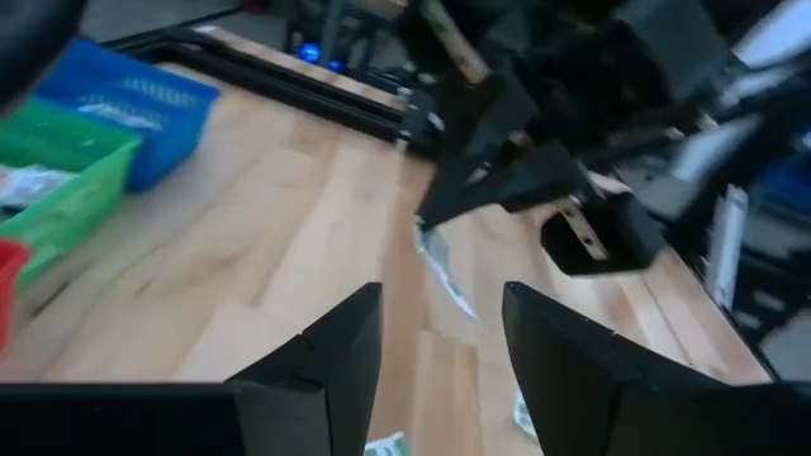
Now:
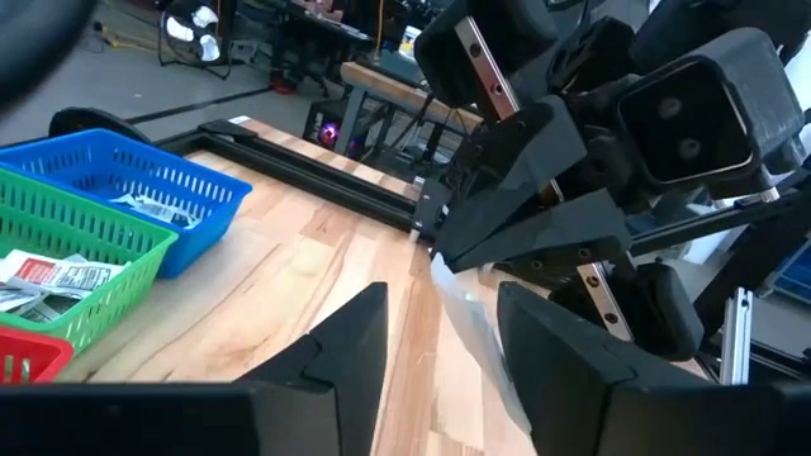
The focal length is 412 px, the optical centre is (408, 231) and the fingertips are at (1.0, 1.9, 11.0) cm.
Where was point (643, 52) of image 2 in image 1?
out of view
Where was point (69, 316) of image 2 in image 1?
[17, 221]
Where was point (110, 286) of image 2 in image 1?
[64, 194]
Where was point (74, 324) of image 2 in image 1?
[29, 232]
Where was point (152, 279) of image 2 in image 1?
[120, 189]
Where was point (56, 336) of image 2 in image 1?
[8, 241]
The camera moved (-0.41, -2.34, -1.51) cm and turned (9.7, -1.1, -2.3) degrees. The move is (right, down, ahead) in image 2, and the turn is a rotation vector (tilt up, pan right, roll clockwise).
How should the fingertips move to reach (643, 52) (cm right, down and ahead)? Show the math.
Same point in image 1: out of view, so can't triangulate
Depth: about 20.9 cm
Right of the camera: about 12.1 cm
Down from the camera: about -9.2 cm
Offset = (right, down, depth) - fingertips = (12.1, -9.2, 20.9) - (1.0, 1.9, 11.0) = (11.1, -11.1, 9.9) cm
Between the fingers? no
